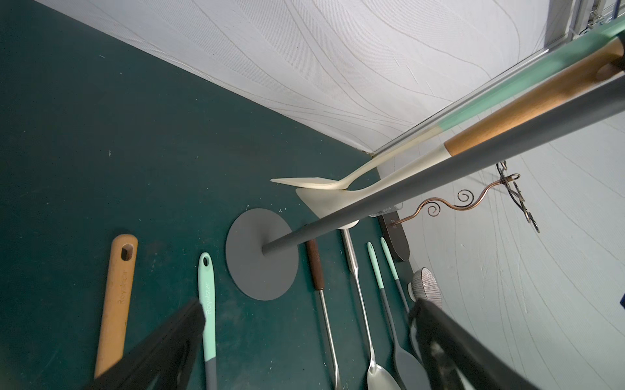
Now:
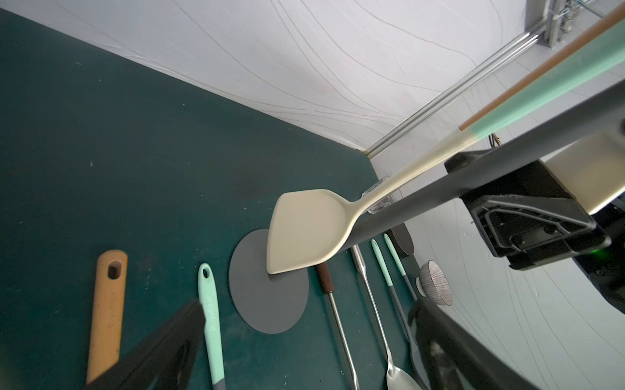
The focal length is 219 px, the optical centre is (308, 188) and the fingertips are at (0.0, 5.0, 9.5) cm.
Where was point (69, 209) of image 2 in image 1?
[89, 194]
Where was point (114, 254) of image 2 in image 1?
[126, 238]
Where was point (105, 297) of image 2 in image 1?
[118, 275]
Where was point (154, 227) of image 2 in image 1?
[162, 215]
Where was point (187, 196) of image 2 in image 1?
[193, 188]
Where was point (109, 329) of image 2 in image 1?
[120, 304]
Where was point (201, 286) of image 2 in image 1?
[200, 273]
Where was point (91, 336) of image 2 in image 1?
[104, 308]
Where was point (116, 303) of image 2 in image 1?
[126, 282]
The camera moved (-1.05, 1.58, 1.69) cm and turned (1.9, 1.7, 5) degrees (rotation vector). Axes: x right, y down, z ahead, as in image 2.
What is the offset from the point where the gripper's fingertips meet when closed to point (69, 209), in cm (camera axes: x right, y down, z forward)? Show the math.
In image 1: (89, 194)
Lens distortion: small
Corrected for the turn = (89, 194) rotated by (-1.9, -1.7, -5) degrees = (77, 222)
Parallax in y = 222 - 209 = 13 px
Pixels from centre = 222 - 188 = 34 px
Depth = (focal length * move down - pixels from centre * move ahead) / parallax = (219 * 1.58 - 34 * 1.69) / 13 = (346.02 - 57.46) / 13 = 288.56 / 13 = 22.2 cm
Right of the camera = (x - centre x) * depth / focal length = (69 - 308) * 22.2 / 219 = -24.2 cm
Down from the camera = (y - centre y) * depth / focal length = (209 - 188) * 22.2 / 219 = 2.1 cm
From the fingertips = (right, down, depth) - fingertips = (-24.2, 2.1, 22.2) - (0.0, 5.0, 9.5) = (-24.2, -2.9, 12.7) cm
Between the fingers? no
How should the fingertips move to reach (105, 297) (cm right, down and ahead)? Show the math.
In image 1: (118, 275)
Lens distortion: small
Corrected for the turn = (118, 275) rotated by (-1.9, -1.7, -5) degrees = (112, 303)
Parallax in x = 112 - 105 = 7 px, too small to triangulate
Depth: about 19.1 cm
Right of the camera: about -17.8 cm
Down from the camera: about 9.0 cm
From the fingertips = (right, down, depth) - fingertips = (-17.8, 9.0, 19.1) - (0.0, 5.0, 9.5) = (-17.8, 4.0, 9.6) cm
Between the fingers? no
